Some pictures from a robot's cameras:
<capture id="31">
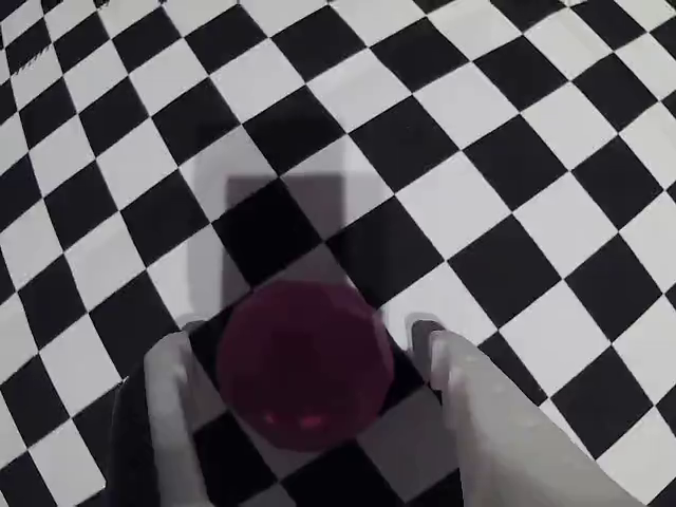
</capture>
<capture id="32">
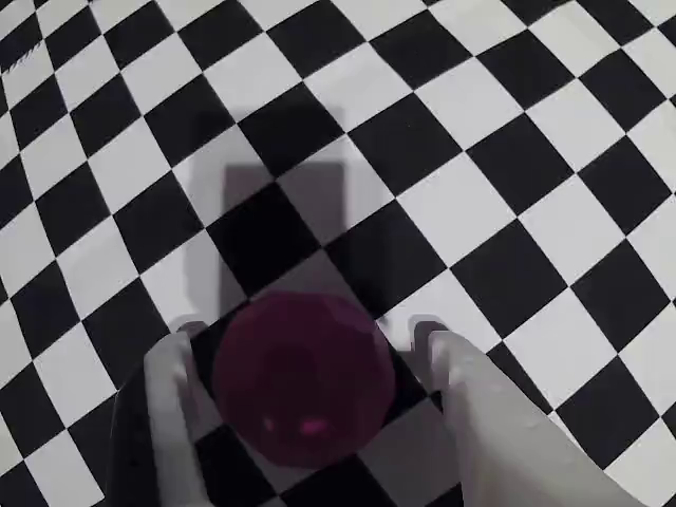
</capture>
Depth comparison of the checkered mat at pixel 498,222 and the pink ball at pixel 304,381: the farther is the checkered mat.
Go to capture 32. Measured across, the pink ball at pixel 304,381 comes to 0.032 m.
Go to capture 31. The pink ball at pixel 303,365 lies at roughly 0.099 m from the camera.
